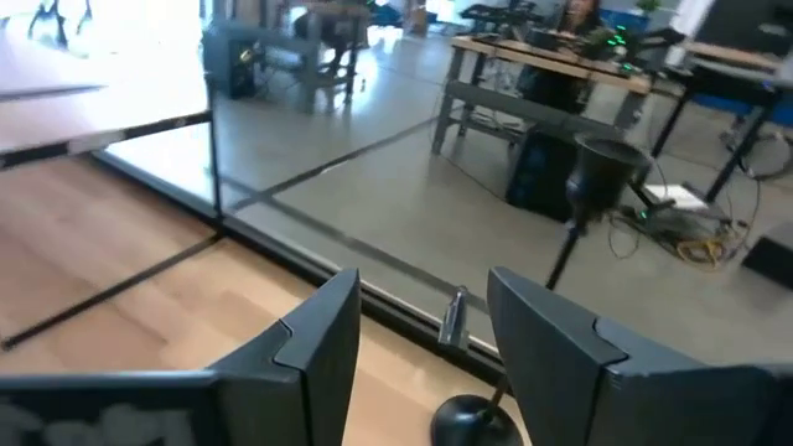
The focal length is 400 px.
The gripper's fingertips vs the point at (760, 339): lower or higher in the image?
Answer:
The gripper's fingertips are higher in the image.
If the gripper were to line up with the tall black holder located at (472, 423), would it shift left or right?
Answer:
My answer: right.
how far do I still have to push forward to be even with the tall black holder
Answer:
The tall black holder is 0.119 m ahead.
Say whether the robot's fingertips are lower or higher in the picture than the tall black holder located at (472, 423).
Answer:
The robot's fingertips are higher in the picture.
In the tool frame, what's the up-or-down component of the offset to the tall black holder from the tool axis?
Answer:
The tall black holder is 0.178 m down.
